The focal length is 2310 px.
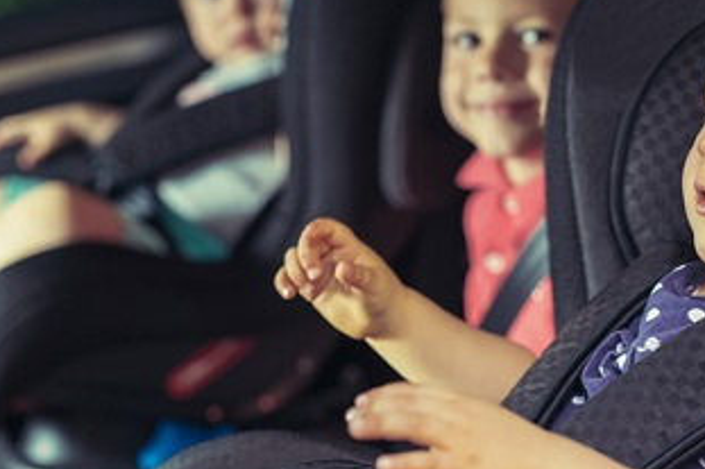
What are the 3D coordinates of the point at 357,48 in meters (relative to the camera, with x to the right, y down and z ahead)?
(0.01, -0.23, 2.86)

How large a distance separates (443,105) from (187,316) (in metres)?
0.41

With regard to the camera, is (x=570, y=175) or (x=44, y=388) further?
(x=44, y=388)

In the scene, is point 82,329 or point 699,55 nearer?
point 699,55

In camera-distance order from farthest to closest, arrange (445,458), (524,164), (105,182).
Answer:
(105,182)
(524,164)
(445,458)

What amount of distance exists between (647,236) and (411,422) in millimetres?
611

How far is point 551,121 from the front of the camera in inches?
81.3

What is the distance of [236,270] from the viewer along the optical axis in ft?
9.64

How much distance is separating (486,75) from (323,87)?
12.2 inches

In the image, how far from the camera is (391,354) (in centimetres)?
194

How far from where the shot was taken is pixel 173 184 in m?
3.20

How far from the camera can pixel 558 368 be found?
177 centimetres

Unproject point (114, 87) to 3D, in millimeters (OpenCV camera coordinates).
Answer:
(-385, -239, 3769)

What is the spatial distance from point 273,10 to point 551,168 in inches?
53.7

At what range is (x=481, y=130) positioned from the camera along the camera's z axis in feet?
8.65

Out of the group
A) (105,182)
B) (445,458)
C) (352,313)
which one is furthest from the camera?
(105,182)

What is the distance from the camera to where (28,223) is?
302 centimetres

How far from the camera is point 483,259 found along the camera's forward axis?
2.61 meters

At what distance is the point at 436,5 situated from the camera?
9.41ft

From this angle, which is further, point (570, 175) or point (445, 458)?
point (570, 175)

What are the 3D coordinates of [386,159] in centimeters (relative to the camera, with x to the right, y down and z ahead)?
(4, -9, 287)

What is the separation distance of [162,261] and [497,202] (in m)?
0.46

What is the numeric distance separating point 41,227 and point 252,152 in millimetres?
327
